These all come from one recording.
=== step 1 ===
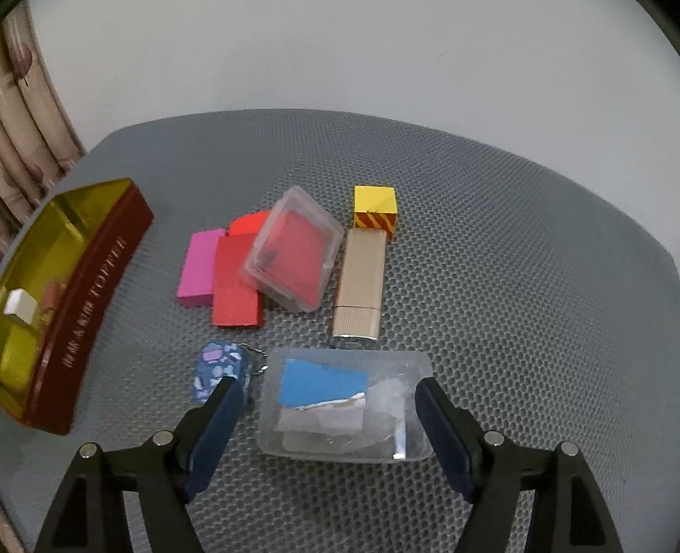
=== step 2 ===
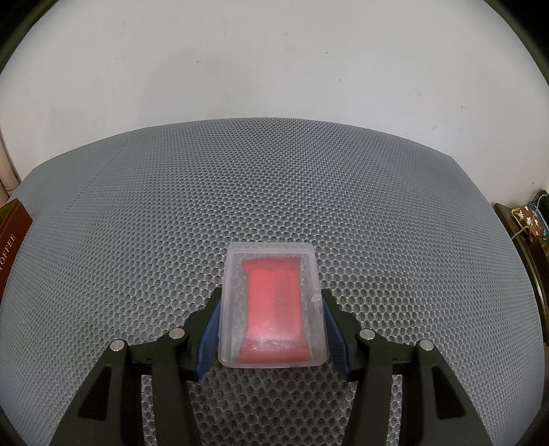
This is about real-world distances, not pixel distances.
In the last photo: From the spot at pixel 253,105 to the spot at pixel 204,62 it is 134 millimetres.
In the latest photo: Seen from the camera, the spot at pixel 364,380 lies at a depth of 52 millimetres.
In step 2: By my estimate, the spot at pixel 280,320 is 103 millimetres from the camera.
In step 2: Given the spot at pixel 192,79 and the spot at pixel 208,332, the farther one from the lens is the spot at pixel 192,79.
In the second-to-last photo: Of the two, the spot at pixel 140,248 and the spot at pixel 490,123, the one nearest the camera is the spot at pixel 140,248.
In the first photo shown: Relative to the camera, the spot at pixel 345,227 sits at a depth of 217 millimetres.
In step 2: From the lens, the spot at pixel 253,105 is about 352 millimetres away.
